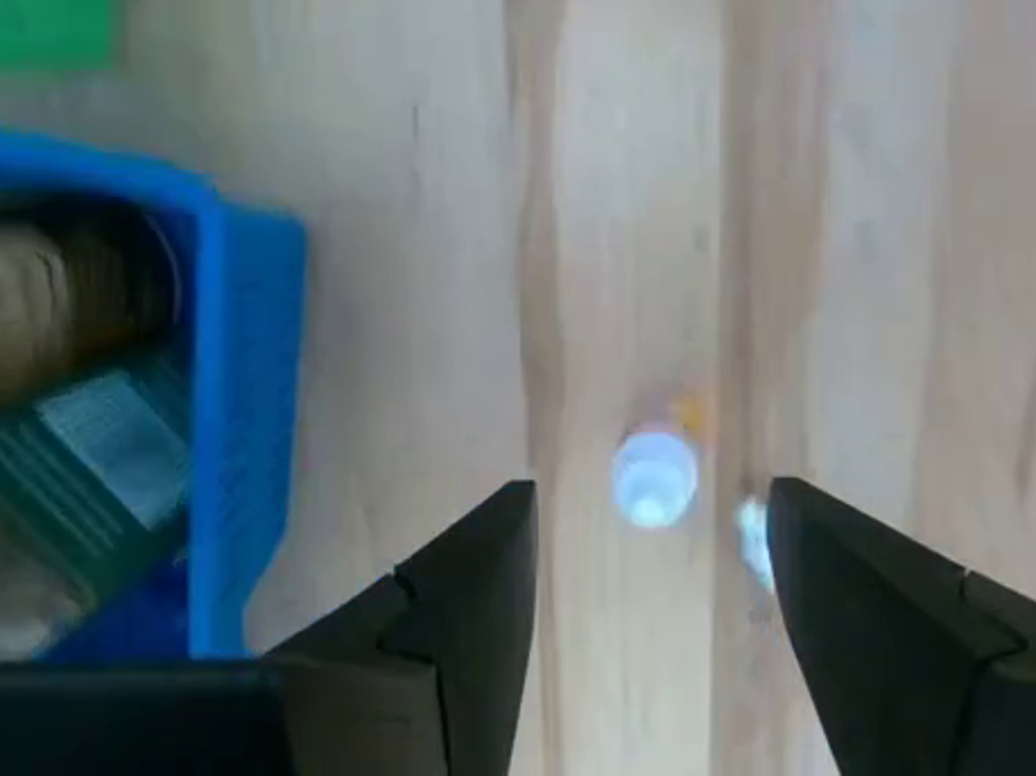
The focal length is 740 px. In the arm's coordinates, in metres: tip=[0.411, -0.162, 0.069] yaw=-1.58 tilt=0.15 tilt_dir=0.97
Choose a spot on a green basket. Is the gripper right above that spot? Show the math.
Green basket: pixel (35, 3)
Spot straight below the gripper: (660, 375)
Offset right in the picture ~ -0.134 m
Offset up in the picture ~ 0.084 m
Picture right, in the arm's axes = (cos(yaw), sin(yaw)) = (cos(-1.58), sin(-1.58)) = (-0.009, -1.000)
Picture up, in the arm's axes = (-sin(yaw), cos(yaw)) = (1.000, -0.009)
Move = offset right * picture right + offset up * picture up = -0.134 * (-0.009, -1.000) + 0.084 * (1.000, -0.009) = (0.085, 0.133) m
Target = tip + move = (0.411, -0.162) + (0.085, 0.133) = (0.496, -0.029) m
Length of the move = sqrt(0.085**2 + 0.133**2) = 0.158 m
Lined up (within 0.02 m)? 0.158 >= 0.02, so no
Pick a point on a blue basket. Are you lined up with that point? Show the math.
Blue basket: pixel (240, 245)
Spot straight below the gripper: (660, 375)
Offset right in the picture ~ -0.080 m
Offset up in the picture ~ 0.034 m
Picture right, in the arm's axes = (cos(yaw), sin(yaw)) = (cos(-1.58), sin(-1.58)) = (-0.009, -1.000)
Picture up, in the arm's axes = (-sin(yaw), cos(yaw)) = (1.000, -0.009)
Move = offset right * picture right + offset up * picture up = -0.080 * (-0.009, -1.000) + 0.034 * (1.000, -0.009) = (0.035, 0.080) m
Target = tip + move = (0.411, -0.162) + (0.035, 0.080) = (0.446, -0.082) m
Length of the move = sqrt(0.035**2 + 0.080**2) = 0.087 m
Lined up (within 0.02 m)? 0.087 >= 0.02, so no
